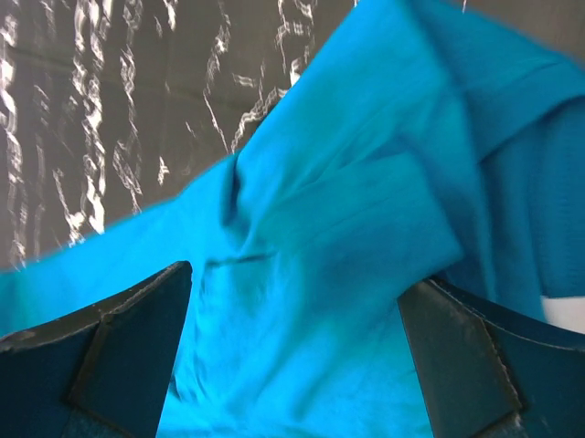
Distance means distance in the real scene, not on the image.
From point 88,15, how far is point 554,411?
12.99 inches

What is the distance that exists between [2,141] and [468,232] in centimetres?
42.1

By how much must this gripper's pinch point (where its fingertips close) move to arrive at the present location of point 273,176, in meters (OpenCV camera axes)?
(-0.008, -0.040, 0.011)

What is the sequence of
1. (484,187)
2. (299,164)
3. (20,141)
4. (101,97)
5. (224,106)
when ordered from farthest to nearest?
(20,141) > (101,97) > (224,106) > (299,164) > (484,187)

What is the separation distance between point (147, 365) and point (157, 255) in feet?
0.437

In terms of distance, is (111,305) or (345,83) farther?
(345,83)

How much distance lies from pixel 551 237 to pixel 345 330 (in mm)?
84

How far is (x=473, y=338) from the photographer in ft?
0.282

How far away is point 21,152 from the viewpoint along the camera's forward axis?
0.329m

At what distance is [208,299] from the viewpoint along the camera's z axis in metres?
0.192

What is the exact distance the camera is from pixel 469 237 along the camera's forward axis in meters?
0.127

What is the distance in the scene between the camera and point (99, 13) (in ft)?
0.817

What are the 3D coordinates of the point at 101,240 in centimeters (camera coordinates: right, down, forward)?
(-14.8, 1.3, 27.0)

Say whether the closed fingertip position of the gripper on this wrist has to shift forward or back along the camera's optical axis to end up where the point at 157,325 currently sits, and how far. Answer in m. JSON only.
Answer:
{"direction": "back", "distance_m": 0.036}

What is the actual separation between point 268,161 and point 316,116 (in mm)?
30

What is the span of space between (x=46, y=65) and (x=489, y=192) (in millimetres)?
342

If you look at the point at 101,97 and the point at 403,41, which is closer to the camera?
the point at 403,41

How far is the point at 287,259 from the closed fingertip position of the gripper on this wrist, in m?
0.008

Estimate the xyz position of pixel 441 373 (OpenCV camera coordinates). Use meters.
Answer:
(0.043, 0.045, 0.105)

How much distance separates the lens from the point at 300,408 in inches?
6.71

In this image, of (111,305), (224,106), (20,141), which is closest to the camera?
(111,305)

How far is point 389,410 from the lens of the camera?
15.0 cm

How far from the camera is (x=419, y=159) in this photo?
13.0 centimetres

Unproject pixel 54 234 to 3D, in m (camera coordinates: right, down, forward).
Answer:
(-0.214, 0.010, 0.313)

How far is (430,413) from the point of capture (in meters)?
0.113

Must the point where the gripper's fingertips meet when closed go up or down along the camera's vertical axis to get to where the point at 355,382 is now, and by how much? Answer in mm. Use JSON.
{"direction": "down", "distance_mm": 50}

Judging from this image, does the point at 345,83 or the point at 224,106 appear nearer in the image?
the point at 345,83
